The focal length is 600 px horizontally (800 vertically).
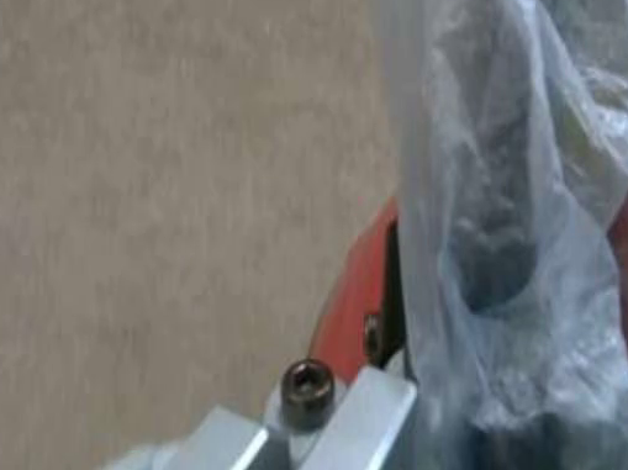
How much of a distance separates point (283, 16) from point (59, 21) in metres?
0.20

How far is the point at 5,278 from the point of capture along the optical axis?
1.585 ft

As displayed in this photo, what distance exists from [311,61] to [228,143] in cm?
11.7

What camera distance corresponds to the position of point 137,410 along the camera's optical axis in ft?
1.53

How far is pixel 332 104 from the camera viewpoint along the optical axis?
0.61 meters

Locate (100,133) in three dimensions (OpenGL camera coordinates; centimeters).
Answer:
(-17.4, 6.4, -54.2)

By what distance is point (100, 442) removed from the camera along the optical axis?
17.90 inches

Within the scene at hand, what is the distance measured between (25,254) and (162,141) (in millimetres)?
125

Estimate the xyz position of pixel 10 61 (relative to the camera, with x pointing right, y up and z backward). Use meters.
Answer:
(-0.248, 0.110, -0.549)

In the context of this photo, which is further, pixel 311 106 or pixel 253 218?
pixel 311 106

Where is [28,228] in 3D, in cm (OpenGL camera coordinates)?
(-21.1, 0.4, -49.9)

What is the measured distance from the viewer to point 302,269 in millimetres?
535

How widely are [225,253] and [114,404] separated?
12.1 centimetres

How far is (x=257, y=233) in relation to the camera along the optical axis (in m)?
0.54

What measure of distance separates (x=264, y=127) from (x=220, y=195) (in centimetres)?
7.1

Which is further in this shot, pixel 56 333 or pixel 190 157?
pixel 190 157

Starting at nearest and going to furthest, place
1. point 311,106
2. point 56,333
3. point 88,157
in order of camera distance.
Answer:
point 56,333 < point 88,157 < point 311,106

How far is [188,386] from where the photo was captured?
0.48 metres

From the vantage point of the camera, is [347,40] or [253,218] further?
[347,40]

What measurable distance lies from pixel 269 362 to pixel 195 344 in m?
0.06

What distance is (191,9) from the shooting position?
611 millimetres

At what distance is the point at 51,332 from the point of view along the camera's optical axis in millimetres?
475

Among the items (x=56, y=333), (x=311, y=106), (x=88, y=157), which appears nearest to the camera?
(x=56, y=333)
